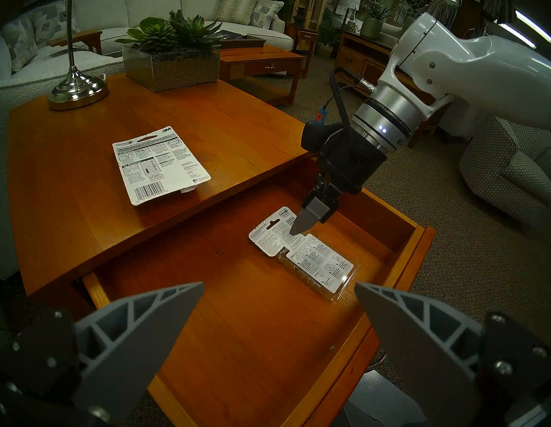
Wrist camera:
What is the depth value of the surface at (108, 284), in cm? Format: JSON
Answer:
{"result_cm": 30.1}
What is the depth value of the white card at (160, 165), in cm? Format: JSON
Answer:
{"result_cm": 30.8}
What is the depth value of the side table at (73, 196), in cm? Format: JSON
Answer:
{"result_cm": 27.2}
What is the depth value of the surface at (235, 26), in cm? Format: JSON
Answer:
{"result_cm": 248.9}
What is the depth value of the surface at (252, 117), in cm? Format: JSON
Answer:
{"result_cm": 51.6}
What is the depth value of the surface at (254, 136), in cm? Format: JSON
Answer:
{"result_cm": 45.7}
